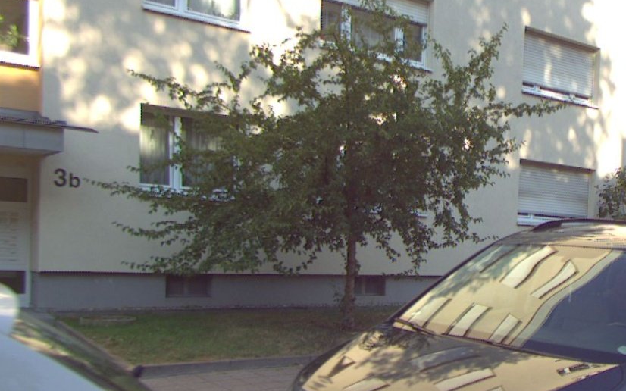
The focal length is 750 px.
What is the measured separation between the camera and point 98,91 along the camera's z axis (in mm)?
11966

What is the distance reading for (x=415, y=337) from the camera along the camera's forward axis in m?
3.56

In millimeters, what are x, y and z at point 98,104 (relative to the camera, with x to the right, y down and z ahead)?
(-3105, -1249, 11957)

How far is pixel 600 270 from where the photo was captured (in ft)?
15.3

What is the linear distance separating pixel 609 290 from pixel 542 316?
0.91m

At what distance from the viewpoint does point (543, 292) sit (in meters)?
4.91

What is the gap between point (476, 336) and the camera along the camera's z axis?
351 centimetres

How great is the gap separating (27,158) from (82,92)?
124 centimetres

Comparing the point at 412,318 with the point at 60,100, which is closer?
the point at 412,318

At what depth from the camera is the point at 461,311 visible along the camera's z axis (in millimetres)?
4310

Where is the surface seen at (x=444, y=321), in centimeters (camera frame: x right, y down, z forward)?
(74, 68, 414)

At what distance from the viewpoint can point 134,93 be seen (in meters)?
12.2

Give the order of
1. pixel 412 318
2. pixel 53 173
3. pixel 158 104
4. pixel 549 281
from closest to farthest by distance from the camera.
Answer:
pixel 412 318 < pixel 549 281 < pixel 53 173 < pixel 158 104

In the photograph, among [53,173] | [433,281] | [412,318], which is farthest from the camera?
[53,173]

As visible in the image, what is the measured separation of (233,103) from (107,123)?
2.19m

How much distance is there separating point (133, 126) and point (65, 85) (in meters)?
1.06

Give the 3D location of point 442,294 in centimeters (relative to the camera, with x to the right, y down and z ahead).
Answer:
(76, 55, 430)

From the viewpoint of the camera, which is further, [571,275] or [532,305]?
[532,305]

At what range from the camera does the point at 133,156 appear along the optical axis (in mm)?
12161

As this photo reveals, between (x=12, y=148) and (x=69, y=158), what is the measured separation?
2.43ft

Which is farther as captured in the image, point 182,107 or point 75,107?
point 182,107

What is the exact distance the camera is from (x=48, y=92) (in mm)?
11657

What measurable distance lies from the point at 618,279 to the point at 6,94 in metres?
9.32
